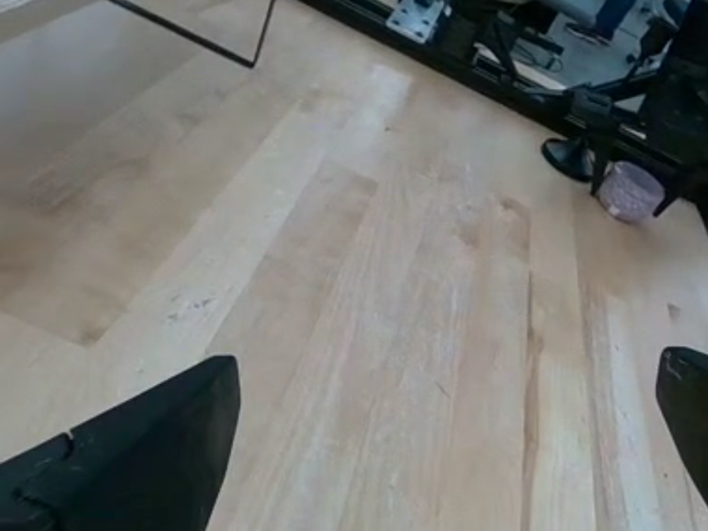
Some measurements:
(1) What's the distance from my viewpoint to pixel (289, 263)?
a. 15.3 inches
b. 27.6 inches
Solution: a.
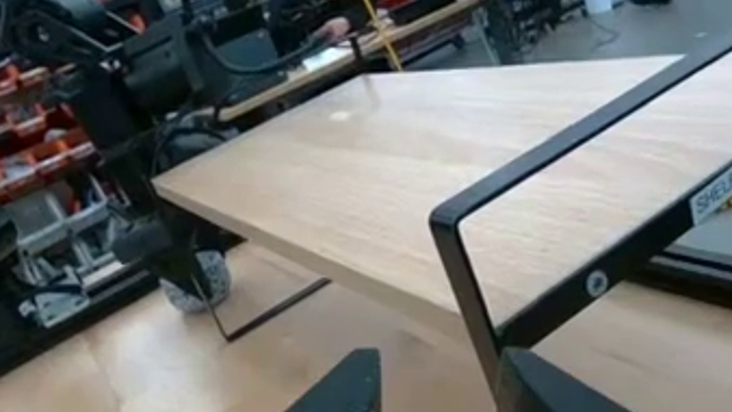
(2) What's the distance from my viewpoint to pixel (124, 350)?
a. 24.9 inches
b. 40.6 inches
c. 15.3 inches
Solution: a.
